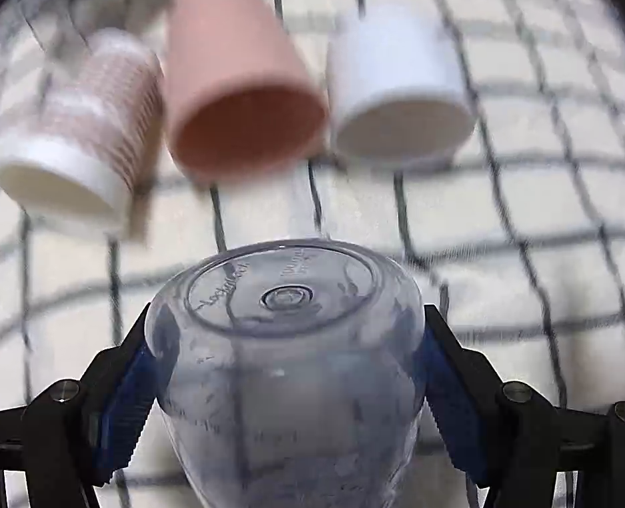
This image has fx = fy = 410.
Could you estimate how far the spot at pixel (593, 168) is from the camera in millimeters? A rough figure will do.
216 mm
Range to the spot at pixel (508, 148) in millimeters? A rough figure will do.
221 mm
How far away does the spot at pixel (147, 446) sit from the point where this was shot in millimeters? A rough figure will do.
174 mm
